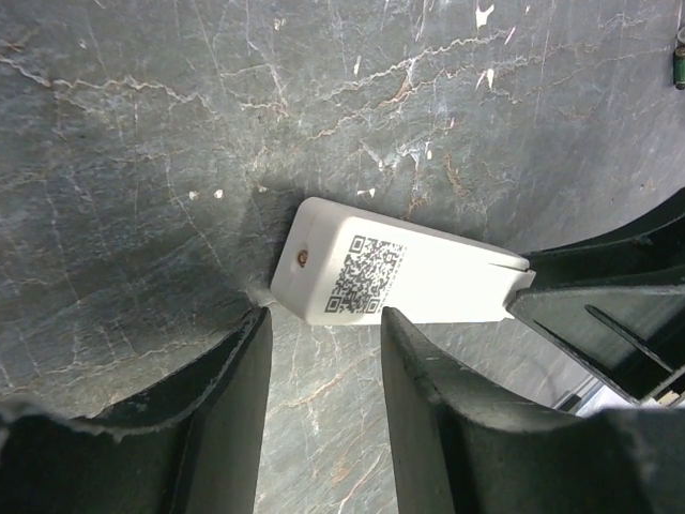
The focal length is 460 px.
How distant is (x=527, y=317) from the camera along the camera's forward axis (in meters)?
0.222

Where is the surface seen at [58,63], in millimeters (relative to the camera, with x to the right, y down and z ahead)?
(-54, -37, 86)

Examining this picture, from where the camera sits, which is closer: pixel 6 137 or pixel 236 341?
pixel 6 137

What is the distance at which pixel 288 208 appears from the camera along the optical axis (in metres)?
0.140

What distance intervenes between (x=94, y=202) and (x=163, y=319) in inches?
1.51

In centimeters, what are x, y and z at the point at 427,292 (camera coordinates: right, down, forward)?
(3.2, 1.3, 17.3)

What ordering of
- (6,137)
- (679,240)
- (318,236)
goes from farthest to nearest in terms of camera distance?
1. (679,240)
2. (318,236)
3. (6,137)

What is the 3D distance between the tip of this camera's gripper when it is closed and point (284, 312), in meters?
0.016

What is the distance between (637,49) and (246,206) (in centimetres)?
27.6

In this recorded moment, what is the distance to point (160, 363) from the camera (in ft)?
0.425

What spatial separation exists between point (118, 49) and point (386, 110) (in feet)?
0.279

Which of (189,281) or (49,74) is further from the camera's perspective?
(189,281)

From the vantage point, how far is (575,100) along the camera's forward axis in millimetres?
248

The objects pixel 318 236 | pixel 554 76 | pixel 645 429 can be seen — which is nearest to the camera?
pixel 645 429

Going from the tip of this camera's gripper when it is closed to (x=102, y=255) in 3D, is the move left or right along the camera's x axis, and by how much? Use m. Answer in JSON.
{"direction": "left", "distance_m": 0.050}

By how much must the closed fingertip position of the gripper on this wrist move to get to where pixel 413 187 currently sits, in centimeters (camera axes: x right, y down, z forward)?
(3.3, -4.6, 3.0)

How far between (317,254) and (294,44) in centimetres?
5.6

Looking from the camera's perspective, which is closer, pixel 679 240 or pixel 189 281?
pixel 189 281

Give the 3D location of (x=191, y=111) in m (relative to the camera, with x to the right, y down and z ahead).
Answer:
(-0.036, -0.034, 0.107)

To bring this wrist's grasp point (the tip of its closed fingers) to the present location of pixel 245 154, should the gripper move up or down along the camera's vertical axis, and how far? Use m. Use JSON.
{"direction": "up", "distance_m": 0.046}

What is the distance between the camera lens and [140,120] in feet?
0.328

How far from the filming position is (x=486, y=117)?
0.195m

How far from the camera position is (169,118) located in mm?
104

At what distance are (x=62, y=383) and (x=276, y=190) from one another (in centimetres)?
7.5

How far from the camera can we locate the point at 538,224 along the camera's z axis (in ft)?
0.925

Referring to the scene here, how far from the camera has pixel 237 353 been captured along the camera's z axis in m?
0.101

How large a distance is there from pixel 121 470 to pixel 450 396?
0.170 feet
